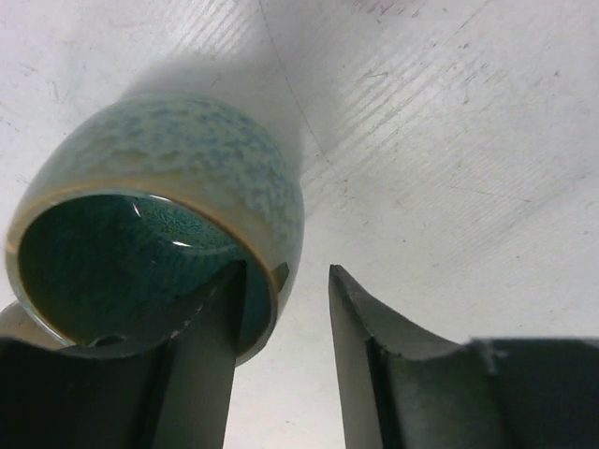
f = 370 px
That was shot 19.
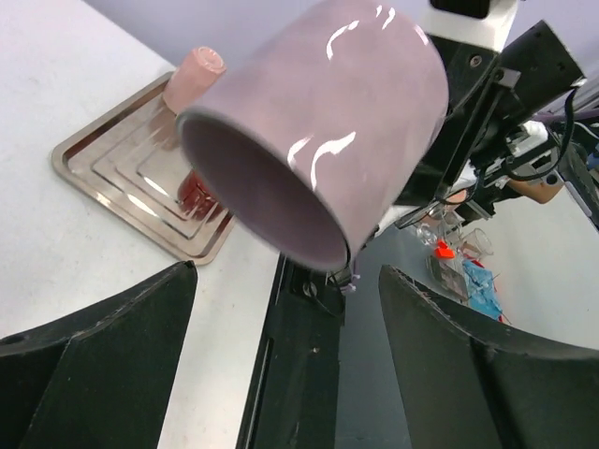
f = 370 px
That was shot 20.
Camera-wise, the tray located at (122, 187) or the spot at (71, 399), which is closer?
The spot at (71, 399).
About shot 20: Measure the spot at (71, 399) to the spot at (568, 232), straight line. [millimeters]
2671 mm.
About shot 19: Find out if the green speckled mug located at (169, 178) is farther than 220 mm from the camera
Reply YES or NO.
NO.
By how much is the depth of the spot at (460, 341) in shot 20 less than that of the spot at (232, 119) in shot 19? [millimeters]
58 mm.
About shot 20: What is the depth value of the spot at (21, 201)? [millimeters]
433 mm.
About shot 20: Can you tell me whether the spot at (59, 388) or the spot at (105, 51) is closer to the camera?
The spot at (59, 388).
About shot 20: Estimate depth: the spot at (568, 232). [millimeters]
2165 mm.
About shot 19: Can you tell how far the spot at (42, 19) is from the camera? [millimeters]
150 mm.
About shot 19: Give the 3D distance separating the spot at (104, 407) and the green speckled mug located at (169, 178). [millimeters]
67 mm.
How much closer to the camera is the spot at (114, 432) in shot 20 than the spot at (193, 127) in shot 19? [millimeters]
32 mm.
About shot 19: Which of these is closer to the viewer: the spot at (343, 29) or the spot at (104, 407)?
The spot at (104, 407).
